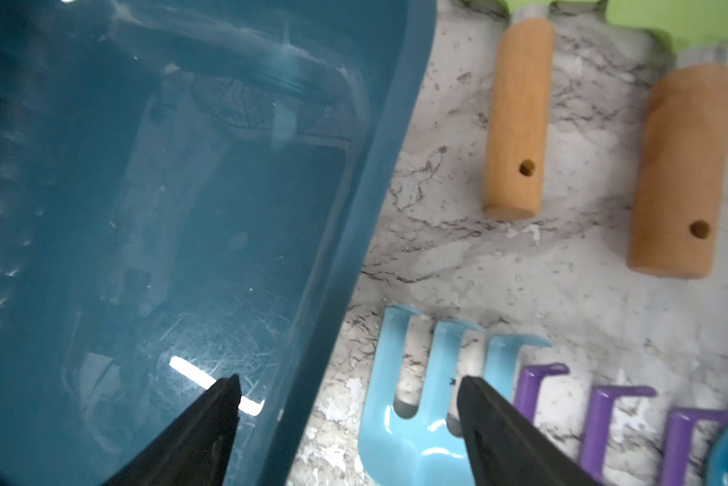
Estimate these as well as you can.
(1) Quick one: gripper-relative move to the pale blue hand rake seen at (425, 399), all three components in cm? Round it.
Solution: 4 cm right, then 4 cm down, then 2 cm forward
(2) How far off is the purple-tined rake seen at (607, 420) from whoever took this picture in cm? Round it.
Solution: 12 cm
(3) Checking alignment with the purple-tined rake seen at (607, 420): does the arm go left or right?
Solution: right
(4) Along the gripper frame's vertical axis, how far is the purple-tined rake seen at (607, 420) from where the gripper points in cm? Round it.
Solution: 4 cm down
